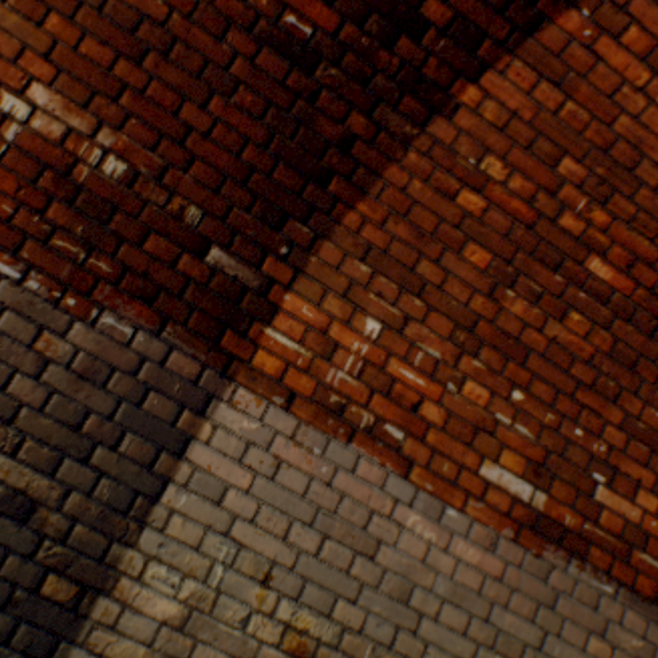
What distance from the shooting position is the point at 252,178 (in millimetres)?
2714

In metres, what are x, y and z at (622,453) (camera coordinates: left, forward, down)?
(-1.41, 3.40, 0.60)

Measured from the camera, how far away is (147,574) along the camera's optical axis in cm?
240

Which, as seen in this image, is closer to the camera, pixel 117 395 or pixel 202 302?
pixel 117 395

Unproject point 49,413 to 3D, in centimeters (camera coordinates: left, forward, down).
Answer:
(105, 231, 31)

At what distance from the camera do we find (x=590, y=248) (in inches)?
127

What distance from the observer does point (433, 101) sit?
2882 millimetres

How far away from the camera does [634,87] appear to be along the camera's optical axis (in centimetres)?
297

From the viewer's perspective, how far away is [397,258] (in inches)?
117

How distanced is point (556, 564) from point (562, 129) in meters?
2.00

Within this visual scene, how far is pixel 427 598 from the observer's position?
114 inches

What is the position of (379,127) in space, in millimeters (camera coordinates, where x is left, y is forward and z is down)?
(-206, 2859, -896)

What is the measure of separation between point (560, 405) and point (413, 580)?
1.11 meters

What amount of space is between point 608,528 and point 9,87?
3349mm

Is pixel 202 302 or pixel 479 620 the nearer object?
pixel 202 302

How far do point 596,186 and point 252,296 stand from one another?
5.58 feet

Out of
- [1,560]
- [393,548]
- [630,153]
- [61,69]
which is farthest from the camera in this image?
[630,153]

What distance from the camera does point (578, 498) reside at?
10.8 feet

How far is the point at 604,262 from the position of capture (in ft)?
10.7

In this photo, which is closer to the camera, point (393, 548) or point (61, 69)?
point (61, 69)

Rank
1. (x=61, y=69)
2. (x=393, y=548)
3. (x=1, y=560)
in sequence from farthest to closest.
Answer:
(x=393, y=548) > (x=61, y=69) > (x=1, y=560)

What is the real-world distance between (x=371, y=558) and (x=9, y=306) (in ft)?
5.89

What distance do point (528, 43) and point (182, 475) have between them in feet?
7.65
